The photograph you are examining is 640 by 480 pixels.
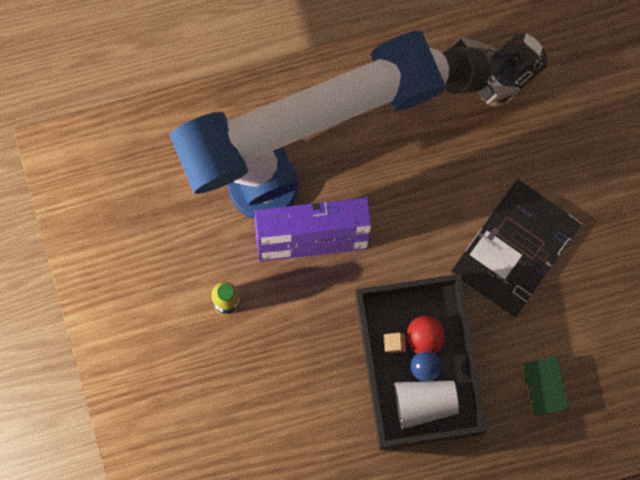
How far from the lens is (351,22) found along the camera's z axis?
5.92 meters

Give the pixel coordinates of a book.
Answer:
(516, 247)

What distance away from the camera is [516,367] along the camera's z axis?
5.02 metres

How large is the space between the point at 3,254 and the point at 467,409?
1.31 metres

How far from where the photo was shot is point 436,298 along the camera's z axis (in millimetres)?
5033

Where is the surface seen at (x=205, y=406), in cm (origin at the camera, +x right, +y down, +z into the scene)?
(-21.7, 31.5, 499.6)

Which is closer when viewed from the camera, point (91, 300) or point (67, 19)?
point (91, 300)

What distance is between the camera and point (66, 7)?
592.2cm

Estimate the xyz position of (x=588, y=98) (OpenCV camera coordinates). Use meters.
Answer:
(0.519, -0.274, 5.104)

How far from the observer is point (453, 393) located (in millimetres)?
4927

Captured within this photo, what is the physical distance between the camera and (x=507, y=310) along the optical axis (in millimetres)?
5021

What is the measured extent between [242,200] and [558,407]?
2.347 feet

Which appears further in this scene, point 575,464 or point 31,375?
point 31,375

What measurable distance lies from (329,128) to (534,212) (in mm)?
426

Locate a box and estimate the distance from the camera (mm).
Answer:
(312,229), 4780 mm

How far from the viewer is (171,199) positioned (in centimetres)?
506.1

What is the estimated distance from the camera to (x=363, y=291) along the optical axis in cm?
496.0

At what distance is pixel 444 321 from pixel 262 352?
0.35 metres
